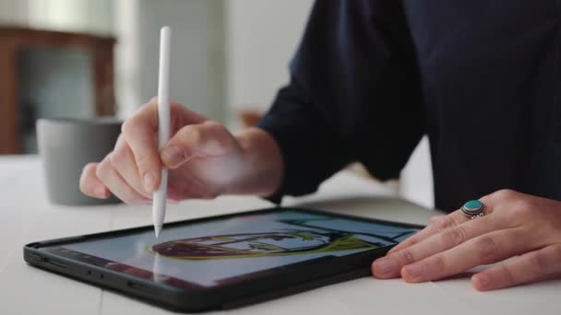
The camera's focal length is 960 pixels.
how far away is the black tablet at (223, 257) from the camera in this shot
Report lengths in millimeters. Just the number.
681
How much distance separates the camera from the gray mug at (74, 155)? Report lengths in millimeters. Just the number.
1002
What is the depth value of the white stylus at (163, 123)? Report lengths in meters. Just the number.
0.770
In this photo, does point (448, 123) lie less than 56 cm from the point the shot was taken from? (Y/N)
N.
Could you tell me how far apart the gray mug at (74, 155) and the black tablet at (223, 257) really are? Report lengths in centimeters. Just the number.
37.3
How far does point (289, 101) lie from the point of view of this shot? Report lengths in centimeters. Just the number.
112.5
